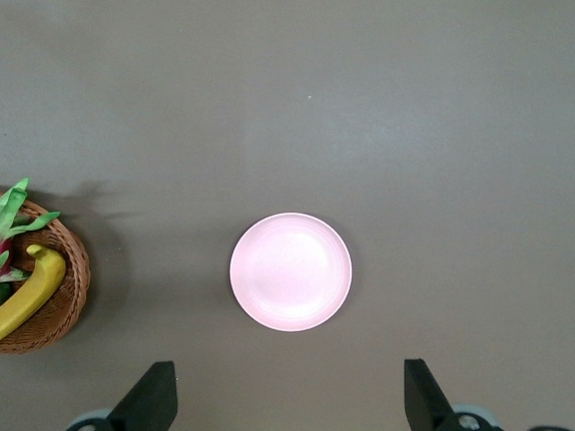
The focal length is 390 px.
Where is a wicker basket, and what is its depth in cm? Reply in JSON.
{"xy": [56, 317], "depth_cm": 61.7}
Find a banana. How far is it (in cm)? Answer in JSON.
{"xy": [34, 294], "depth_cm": 58.5}
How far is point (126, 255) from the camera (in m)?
0.639
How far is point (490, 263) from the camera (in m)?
0.661
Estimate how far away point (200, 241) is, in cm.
63.9
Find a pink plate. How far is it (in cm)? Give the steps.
Pixel: (290, 272)
Edge pixels: (248, 314), (333, 229)
Span in pixels = √((333 − 248)² + (314 − 229)²) = 120 px
Real span ≈ 19.6 cm
Depth = focal length × real span ÷ span in pixels = 390 × 19.6 ÷ 120 = 63.7 cm
